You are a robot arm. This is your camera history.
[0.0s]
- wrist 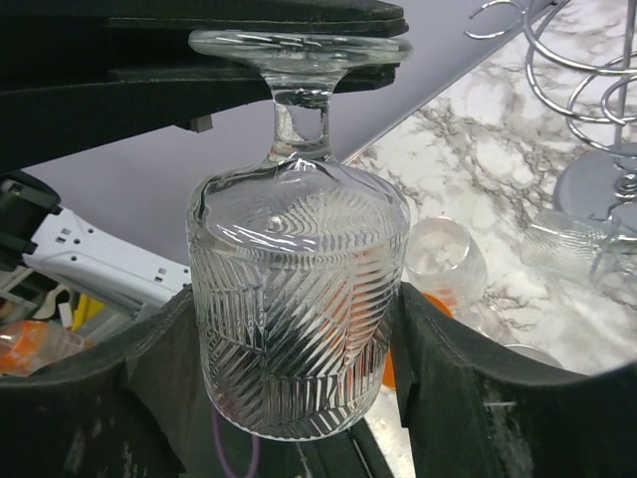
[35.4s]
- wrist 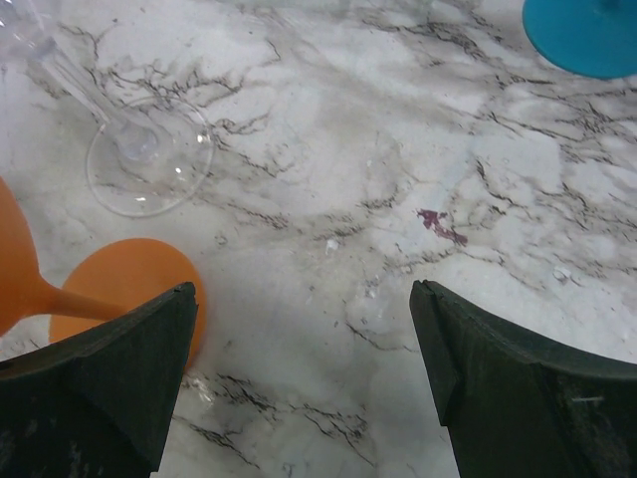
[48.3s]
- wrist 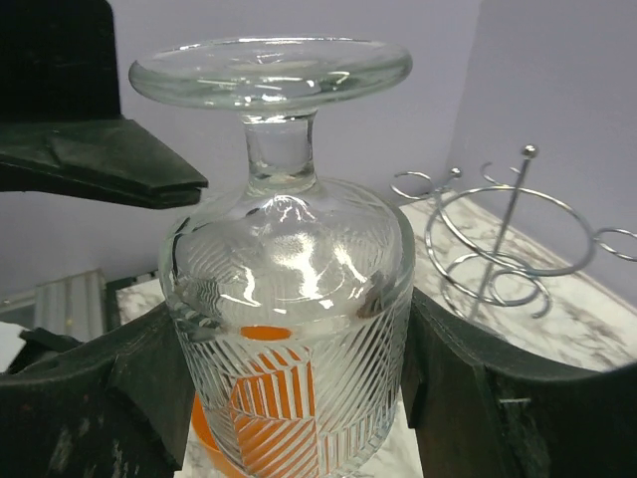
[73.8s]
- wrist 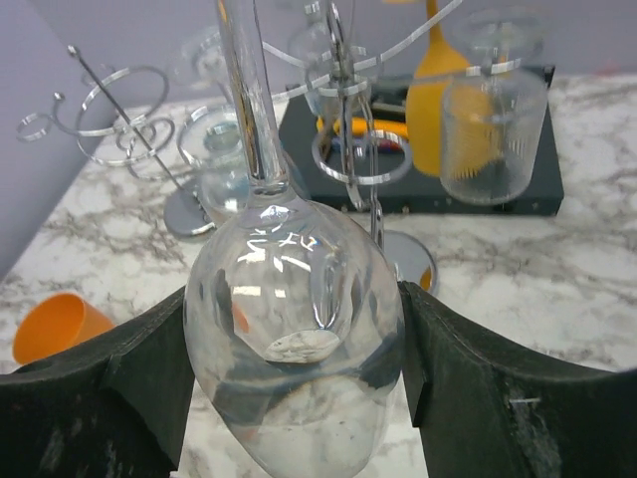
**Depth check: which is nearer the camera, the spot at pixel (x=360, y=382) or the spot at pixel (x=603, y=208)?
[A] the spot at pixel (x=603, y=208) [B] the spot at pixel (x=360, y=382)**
[B]

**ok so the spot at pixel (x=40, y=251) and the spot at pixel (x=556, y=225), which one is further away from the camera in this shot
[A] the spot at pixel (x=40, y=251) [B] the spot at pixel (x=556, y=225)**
[A]

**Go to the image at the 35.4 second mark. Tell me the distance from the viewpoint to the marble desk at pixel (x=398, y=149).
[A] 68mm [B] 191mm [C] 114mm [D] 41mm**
[B]

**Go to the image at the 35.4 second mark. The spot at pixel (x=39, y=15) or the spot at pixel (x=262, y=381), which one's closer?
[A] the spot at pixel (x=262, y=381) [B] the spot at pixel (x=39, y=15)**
[A]

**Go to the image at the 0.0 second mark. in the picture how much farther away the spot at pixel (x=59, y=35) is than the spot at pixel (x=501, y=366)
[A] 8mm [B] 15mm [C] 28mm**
[C]

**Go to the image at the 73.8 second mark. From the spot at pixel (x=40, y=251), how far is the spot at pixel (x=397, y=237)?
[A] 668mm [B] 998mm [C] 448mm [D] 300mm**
[A]

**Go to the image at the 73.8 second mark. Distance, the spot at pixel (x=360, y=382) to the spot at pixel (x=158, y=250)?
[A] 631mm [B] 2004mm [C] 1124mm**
[A]

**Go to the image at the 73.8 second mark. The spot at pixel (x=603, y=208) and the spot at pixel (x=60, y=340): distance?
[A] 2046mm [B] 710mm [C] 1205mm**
[B]

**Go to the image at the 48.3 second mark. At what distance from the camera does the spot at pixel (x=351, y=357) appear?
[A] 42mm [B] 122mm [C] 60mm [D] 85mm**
[D]

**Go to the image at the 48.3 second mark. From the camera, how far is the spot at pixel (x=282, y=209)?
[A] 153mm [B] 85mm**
[B]

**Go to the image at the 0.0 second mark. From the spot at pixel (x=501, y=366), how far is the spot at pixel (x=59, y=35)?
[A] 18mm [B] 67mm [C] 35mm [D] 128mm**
[D]

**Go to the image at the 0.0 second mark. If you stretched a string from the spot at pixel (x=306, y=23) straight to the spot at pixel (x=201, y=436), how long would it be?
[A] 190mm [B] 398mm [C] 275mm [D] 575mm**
[D]

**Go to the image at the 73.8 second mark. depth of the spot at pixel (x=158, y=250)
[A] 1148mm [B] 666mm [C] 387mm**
[B]

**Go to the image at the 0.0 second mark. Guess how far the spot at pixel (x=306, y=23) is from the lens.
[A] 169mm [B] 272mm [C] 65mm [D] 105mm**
[D]

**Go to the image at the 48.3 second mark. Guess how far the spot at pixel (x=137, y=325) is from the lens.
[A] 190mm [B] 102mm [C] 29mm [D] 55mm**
[B]

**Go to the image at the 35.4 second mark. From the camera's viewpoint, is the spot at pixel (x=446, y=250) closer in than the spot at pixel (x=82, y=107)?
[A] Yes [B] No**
[A]

